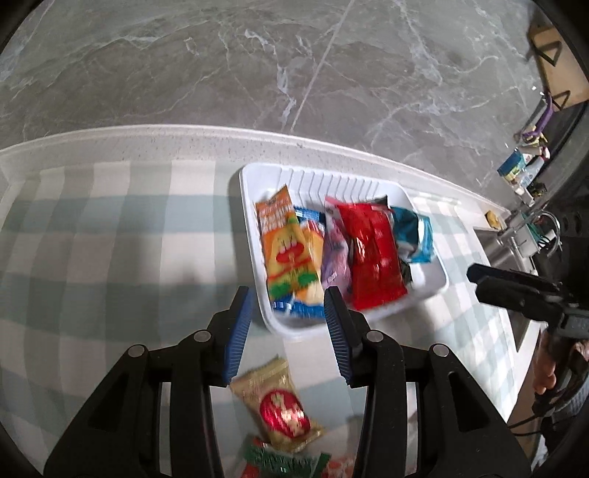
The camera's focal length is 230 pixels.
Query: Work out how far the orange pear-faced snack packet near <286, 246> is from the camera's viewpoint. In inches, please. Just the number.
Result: 8.0
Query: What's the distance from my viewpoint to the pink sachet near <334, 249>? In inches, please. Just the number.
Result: 9.3
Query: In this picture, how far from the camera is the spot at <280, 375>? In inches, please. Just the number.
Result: 6.3
